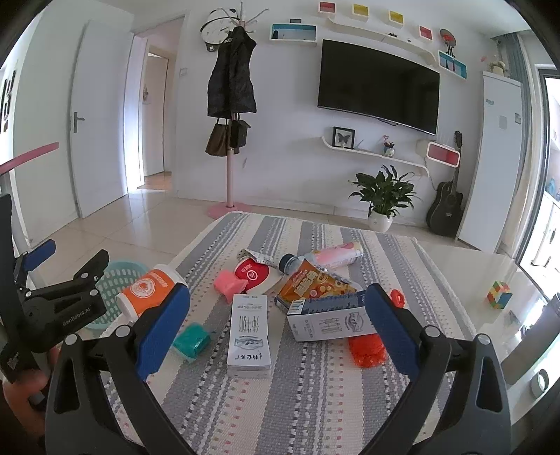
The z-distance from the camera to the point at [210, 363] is 24.7 centimeters.
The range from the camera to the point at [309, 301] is 30.4 centimeters.
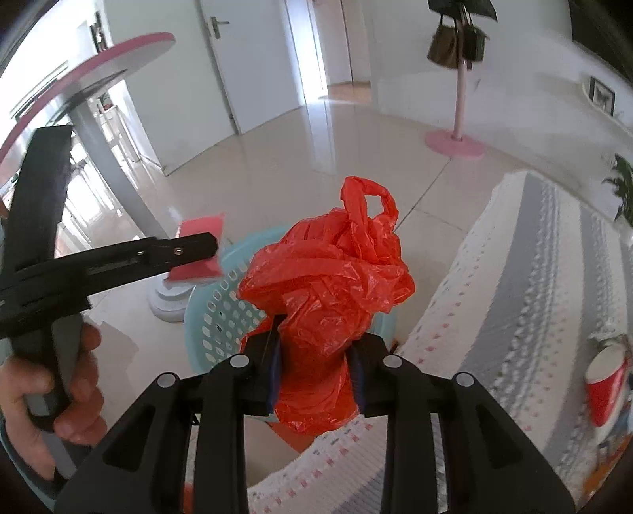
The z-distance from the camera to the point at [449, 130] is 122.6 centimeters.
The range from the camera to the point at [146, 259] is 9.7 centimeters.
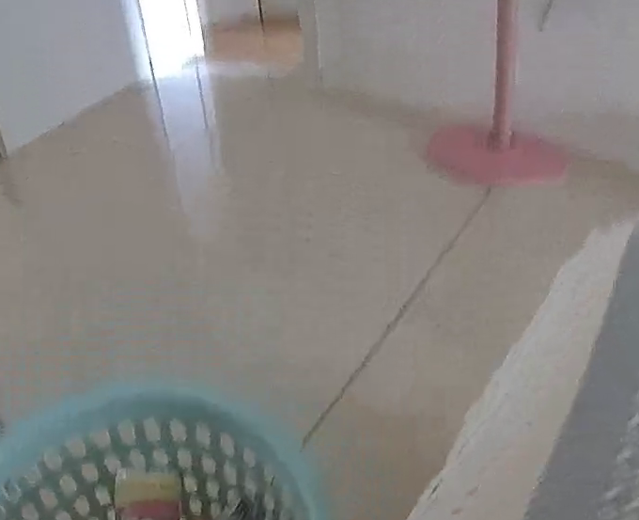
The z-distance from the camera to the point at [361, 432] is 76.6 centimeters.
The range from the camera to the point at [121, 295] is 104.8 centimeters.
